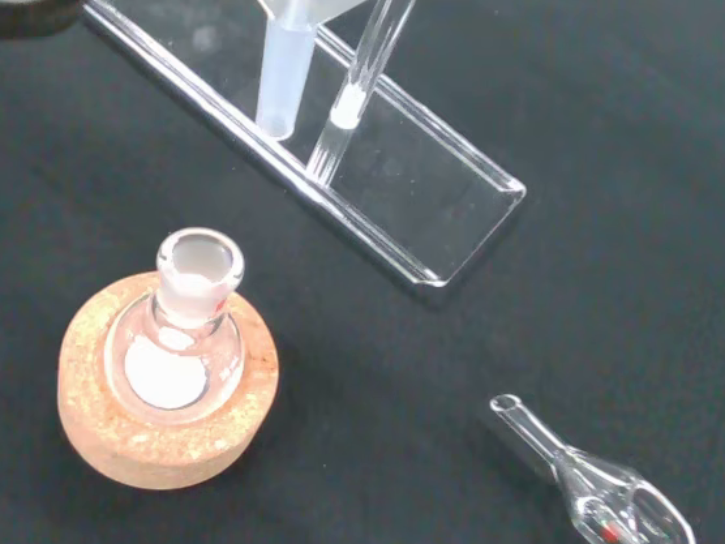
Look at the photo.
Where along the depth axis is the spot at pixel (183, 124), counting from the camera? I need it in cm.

approx. 39.5 centimeters

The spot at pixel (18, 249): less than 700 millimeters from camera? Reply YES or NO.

YES

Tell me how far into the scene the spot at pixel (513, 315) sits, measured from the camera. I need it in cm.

approx. 40.2 centimeters

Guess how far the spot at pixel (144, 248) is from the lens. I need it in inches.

approx. 13.8 inches

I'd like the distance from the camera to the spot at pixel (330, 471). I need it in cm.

approx. 32.5 centimeters

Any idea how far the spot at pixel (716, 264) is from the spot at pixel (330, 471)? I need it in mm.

approx. 282 millimeters

